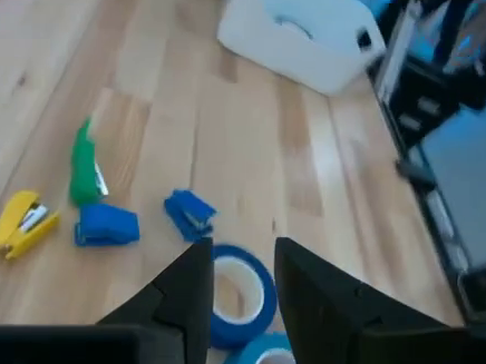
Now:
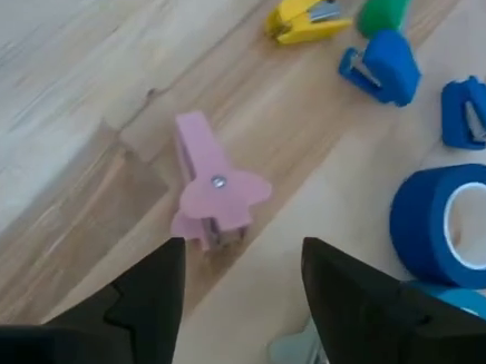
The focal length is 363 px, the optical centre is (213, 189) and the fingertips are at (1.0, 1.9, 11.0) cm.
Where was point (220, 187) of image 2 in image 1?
out of view
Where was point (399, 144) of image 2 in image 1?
[155, 262]
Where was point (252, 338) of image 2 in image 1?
out of view
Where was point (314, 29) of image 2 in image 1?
[32, 235]
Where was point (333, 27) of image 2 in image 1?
[48, 223]
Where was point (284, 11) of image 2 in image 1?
out of view
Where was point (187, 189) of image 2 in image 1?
out of view
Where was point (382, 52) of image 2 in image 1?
[93, 223]
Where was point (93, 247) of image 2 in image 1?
out of view
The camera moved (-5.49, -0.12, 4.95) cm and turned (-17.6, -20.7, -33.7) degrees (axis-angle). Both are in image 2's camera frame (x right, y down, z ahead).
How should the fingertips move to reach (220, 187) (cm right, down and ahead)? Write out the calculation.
Match in image 1: out of view, so can't triangulate
Depth by eye ≈ 12.9 cm
Right of the camera = (x - centre x) · depth / focal length = (220 - 213) · 12.9 / 363 = 0.2 cm
Down from the camera = (y - centre y) · depth / focal length = (187 - 189) · 12.9 / 363 = -0.1 cm
Offset = (right, down, depth) - fingertips = (0.2, -0.1, 12.9) - (1.0, 1.9, 11.0) = (-0.8, -2.0, 1.9) cm
Would the fingertips close on that exact spot? no
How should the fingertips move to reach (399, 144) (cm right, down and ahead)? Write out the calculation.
Match in image 1: (155, 262)
Lens distortion: small
Corrected for the turn = (155, 262) rotated by (17.6, 20.7, 33.7) degrees = (283, 149)
Parallax in x = 283 - 399 = -116 px
Pixels from centre = 283 - 213 = 70 px
Depth = (focal length · move right - pixels from centre · move ahead) / parallax = (363 · (-5.49) - 70 · 4.95) / (-116) = (-1992.87 - 346.5) / (-116) = -2339.37 / (-116) = 20.2 cm
Right of the camera = (x - centre x) · depth / focal length = (399 - 213) · 20.2 / 363 = 10.4 cm
Down from the camera = (y - centre y) · depth / focal length = (144 - 189) · 20.2 / 363 = -2.5 cm
Offset = (right, down, depth) - fingertips = (10.4, -2.5, 20.2) - (1.0, 1.9, 11.0) = (9.4, -4.4, 9.2) cm
Would the fingertips close on that exact spot? no
